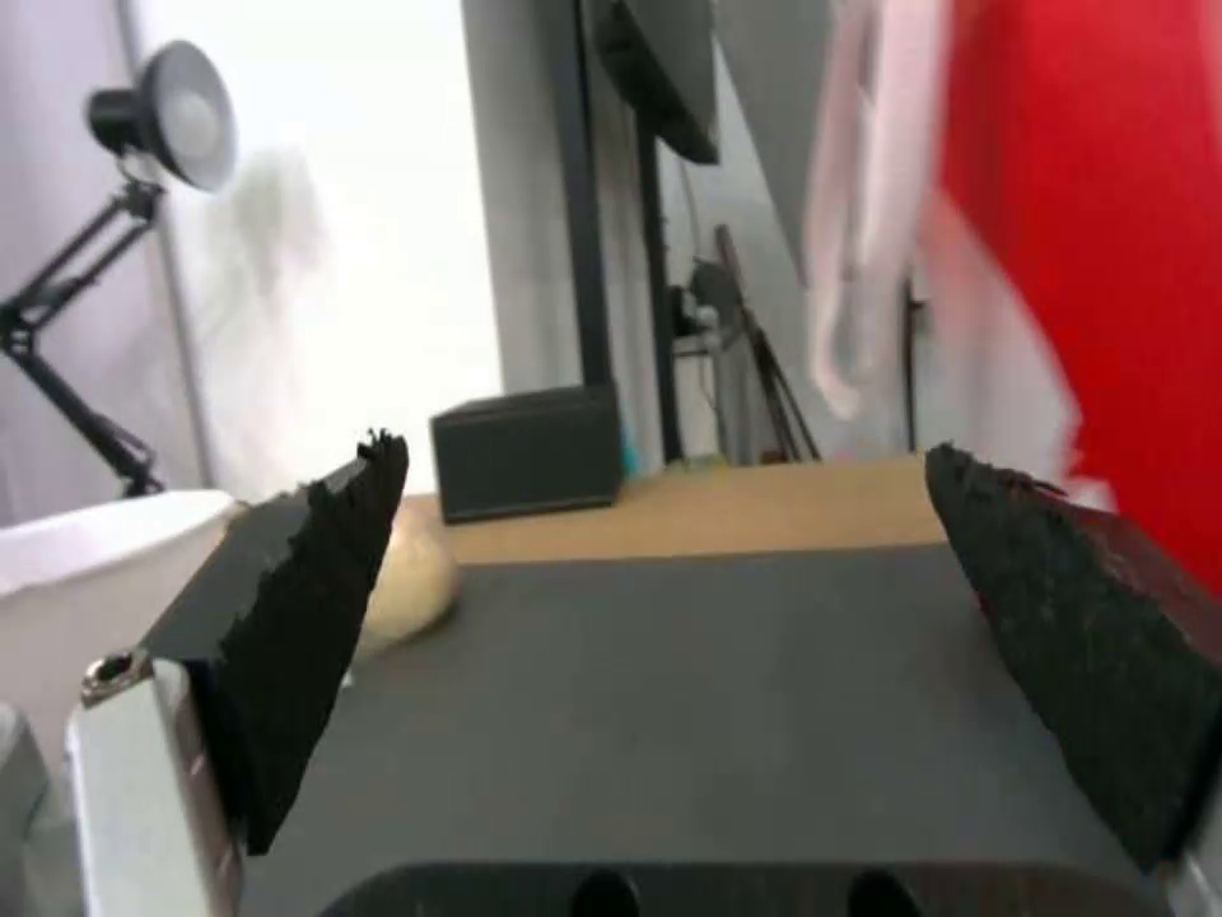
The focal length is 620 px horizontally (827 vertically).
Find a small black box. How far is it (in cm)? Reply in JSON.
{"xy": [536, 450], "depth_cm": 69.7}
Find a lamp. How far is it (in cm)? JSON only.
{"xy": [172, 119], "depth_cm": 72.6}
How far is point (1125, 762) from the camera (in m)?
0.08
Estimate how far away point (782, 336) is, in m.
2.83
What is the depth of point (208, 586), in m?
0.08
